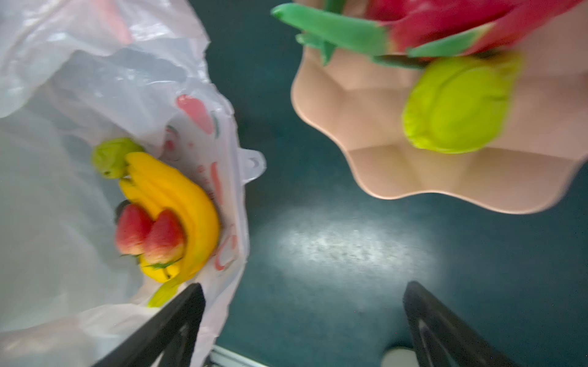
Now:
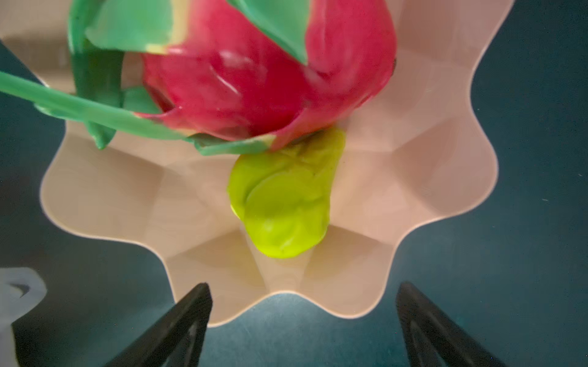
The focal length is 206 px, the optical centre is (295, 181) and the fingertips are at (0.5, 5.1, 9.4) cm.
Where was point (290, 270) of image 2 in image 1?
[445, 175]
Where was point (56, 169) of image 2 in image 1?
[299, 79]
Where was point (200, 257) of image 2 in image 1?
[368, 158]
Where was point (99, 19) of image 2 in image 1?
out of view
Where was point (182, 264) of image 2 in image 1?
[358, 157]
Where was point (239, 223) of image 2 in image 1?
[400, 138]
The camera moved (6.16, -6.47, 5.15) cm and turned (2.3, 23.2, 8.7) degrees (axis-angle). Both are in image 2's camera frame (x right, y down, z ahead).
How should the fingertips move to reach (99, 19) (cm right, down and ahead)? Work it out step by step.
Match in image 1: out of view, so can't triangulate
Depth by eye ≈ 8.4 cm
Right of the camera ≈ -8.0 cm
Down from the camera ≈ -6.2 cm
From the fingertips = (right, down, depth) - fingertips = (-8.0, -6.2, 8.4) - (0.5, 5.1, 9.4) = (-8.5, -11.3, -1.0) cm
Is that point where the fingertips would close? no
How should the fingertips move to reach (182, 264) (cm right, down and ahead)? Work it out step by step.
Match in image 1: (358, 157)
Lens distortion: small, but non-square pixels can throw off triangulation
Depth by eye ≈ 13.6 cm
Right of the camera ≈ -7.4 cm
Down from the camera ≈ 5.1 cm
From the fingertips = (right, down, depth) - fingertips = (-7.4, 5.1, 13.6) - (0.5, 5.1, 9.4) = (-7.9, 0.0, 4.2) cm
Is that point where the fingertips would close? no
